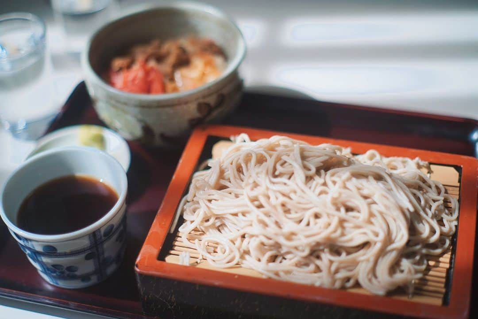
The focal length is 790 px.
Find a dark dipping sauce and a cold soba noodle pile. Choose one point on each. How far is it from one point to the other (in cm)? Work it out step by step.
Dark dipping sauce: at (66, 205), depth ≈ 53.0 cm
Cold soba noodle pile: at (318, 214), depth ≈ 49.0 cm
Gap in the image plane ≈ 16.5 cm
Depth gap = 53.0 - 49.0 = 4.0 cm
Straight-line distance = √(gap in the image plane² + depth gap²) = √(16.5² + 4.0²) = 17.0 cm
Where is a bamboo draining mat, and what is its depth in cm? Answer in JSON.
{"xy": [422, 286], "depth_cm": 47.3}
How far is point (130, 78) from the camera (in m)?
0.606
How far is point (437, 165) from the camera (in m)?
0.546
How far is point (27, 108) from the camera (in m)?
0.651
